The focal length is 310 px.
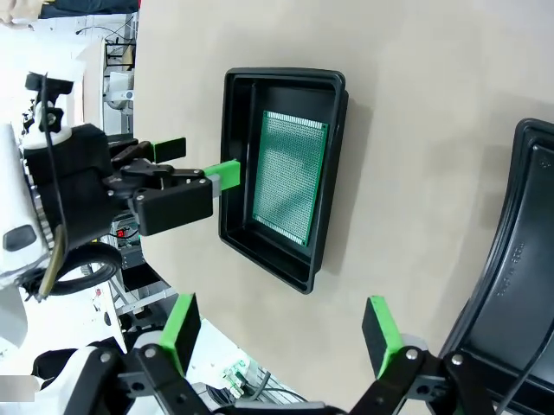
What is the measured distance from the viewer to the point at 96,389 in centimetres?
6.9

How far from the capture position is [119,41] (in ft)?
8.285

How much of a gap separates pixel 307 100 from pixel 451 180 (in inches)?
5.57

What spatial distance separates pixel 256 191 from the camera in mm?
339

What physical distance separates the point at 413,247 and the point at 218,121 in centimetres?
26.2

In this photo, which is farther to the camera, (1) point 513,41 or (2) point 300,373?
(2) point 300,373

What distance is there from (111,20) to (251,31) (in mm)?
3200

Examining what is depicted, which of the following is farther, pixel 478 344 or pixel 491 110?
pixel 478 344

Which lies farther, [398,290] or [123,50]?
[123,50]

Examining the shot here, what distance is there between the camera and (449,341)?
18.1 cm

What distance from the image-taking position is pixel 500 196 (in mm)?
173

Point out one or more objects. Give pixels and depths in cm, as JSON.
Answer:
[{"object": "BCB", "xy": [289, 178], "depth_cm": 30.1}]

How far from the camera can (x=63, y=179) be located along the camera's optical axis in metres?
0.176

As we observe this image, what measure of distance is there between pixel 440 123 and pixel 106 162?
243mm

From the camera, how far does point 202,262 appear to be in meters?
0.458

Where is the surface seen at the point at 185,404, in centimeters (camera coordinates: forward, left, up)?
(6.9, 2.4, -4.9)

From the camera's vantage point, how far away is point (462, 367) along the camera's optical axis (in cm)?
7.9

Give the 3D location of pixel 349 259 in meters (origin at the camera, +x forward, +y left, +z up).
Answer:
(0.273, -0.066, -0.039)
